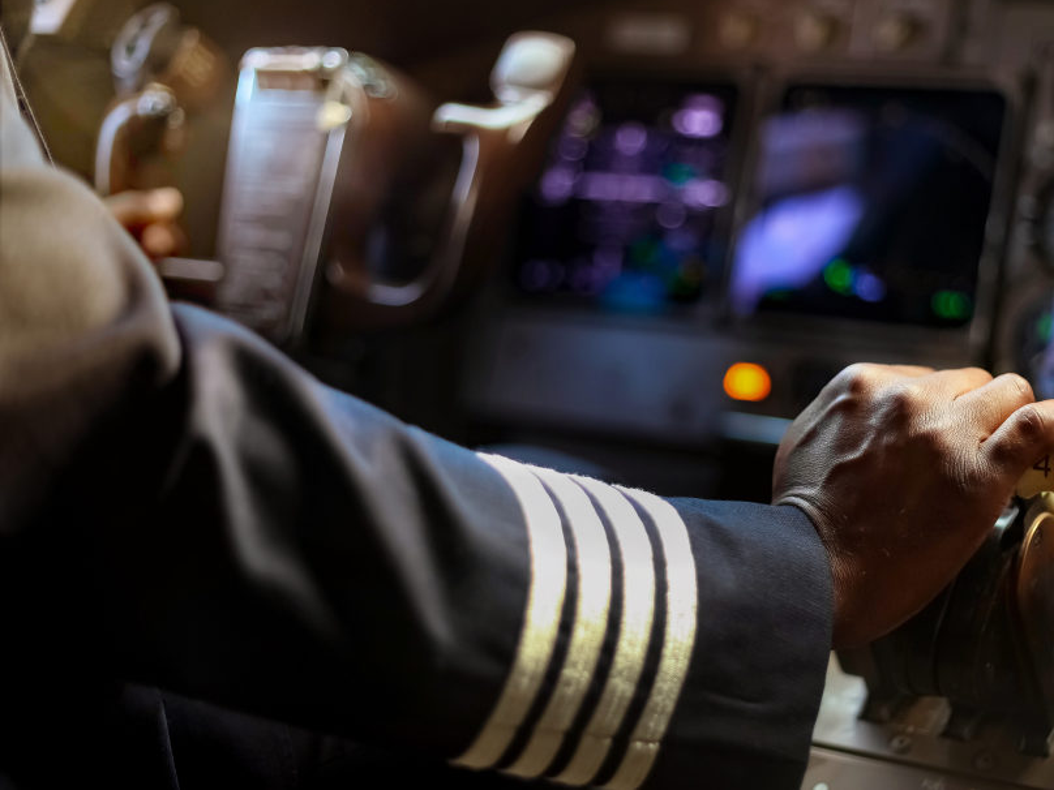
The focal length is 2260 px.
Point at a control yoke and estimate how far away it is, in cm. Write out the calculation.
Pixel: (475, 180)
Edge pixels: (386, 318), (564, 39)
Size in the image = √((564 - 386)² + (318 - 39)²) = 331 px
True size ≈ 21.1 cm
Distance from the camera = focal length · true size / size in the image = 2260 · 21.1 / 331 = 144.1 cm
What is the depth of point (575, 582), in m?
0.692
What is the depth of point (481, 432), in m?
1.672
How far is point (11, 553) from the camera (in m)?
0.643
